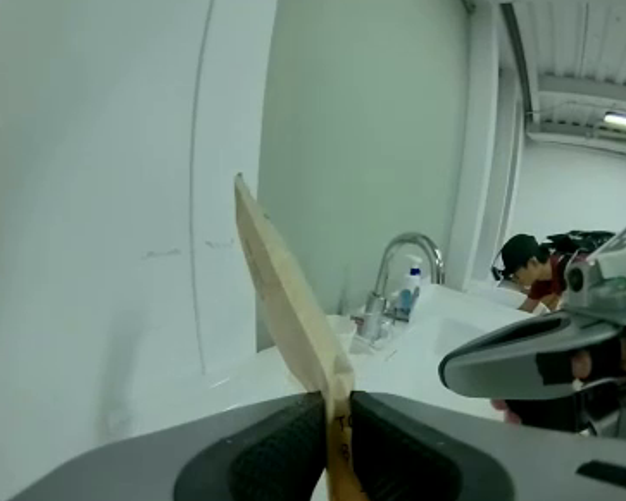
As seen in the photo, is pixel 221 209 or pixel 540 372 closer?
pixel 540 372

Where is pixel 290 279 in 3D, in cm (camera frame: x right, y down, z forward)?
(-1.1, 1.4, 12.5)

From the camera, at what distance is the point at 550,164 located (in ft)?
10.174

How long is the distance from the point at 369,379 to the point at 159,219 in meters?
0.444

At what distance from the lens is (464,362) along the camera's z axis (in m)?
0.128

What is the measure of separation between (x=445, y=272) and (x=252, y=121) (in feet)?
5.222

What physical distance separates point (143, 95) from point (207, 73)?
0.264ft

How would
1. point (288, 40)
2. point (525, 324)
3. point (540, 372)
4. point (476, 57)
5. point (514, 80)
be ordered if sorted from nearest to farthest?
point (540, 372) → point (525, 324) → point (288, 40) → point (476, 57) → point (514, 80)

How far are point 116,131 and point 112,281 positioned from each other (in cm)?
15.4

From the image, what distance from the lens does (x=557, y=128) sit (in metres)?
2.947

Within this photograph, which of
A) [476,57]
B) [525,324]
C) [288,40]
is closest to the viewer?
[525,324]

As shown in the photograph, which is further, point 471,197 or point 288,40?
point 471,197

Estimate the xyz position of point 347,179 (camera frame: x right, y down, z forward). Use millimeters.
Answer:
(94, -198, 710)

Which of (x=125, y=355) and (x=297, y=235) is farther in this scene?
(x=297, y=235)

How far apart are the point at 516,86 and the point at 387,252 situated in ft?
9.254

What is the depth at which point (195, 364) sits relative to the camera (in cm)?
32.8

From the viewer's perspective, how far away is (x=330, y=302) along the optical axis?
0.754m

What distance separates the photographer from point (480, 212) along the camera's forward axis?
1.461 metres

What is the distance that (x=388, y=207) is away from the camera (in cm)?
89.8

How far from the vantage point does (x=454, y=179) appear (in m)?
1.401

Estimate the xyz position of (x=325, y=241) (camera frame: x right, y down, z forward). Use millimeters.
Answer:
(32, -23, 690)

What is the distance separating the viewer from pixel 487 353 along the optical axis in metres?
0.122

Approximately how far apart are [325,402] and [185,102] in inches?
12.67
